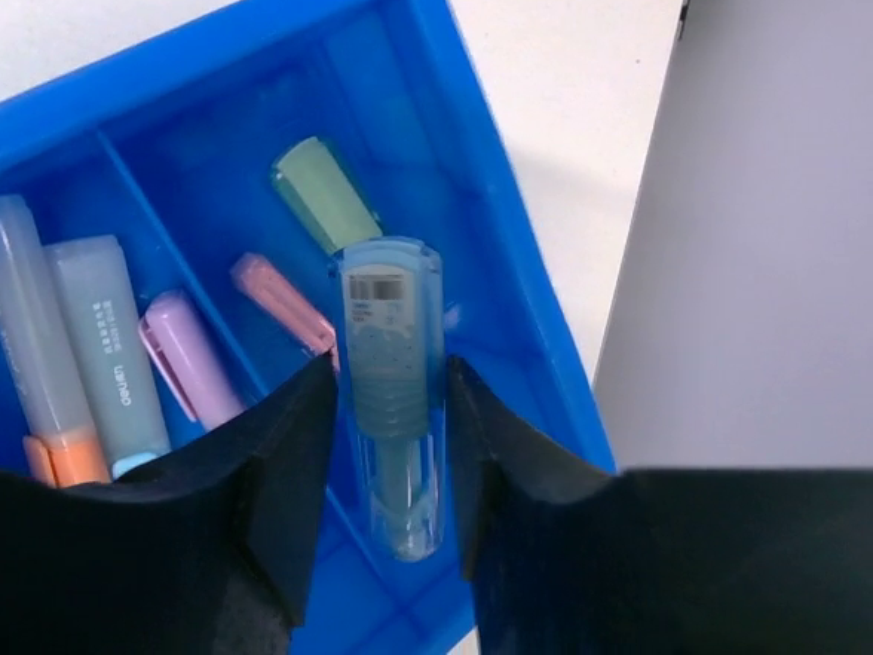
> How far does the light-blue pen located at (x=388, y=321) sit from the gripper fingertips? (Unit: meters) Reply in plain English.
Estimated at 0.020 meters.
